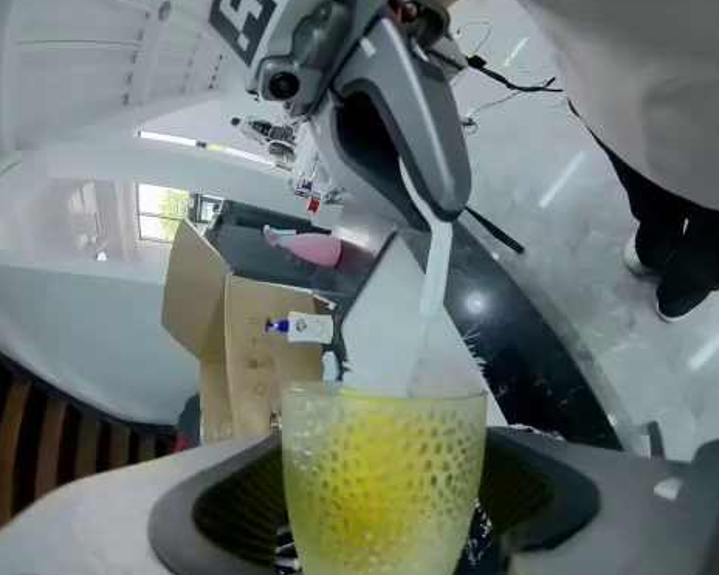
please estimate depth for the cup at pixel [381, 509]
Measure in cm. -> Approx. 5.7 centimeters.
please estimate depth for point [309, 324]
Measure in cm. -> Approx. 57.7 centimeters.
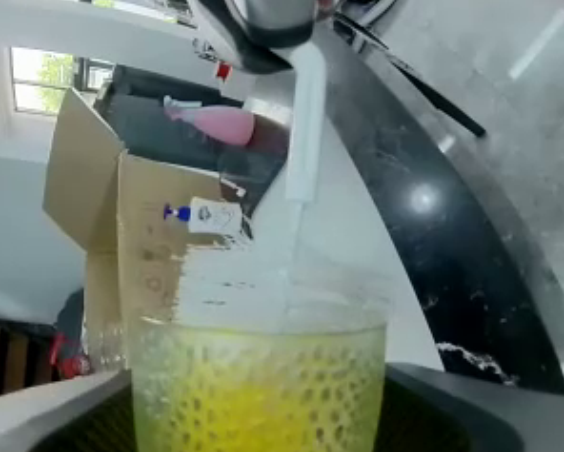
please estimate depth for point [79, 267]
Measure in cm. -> Approx. 125.6 centimeters.
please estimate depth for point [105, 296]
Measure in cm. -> Approx. 89.0 centimeters.
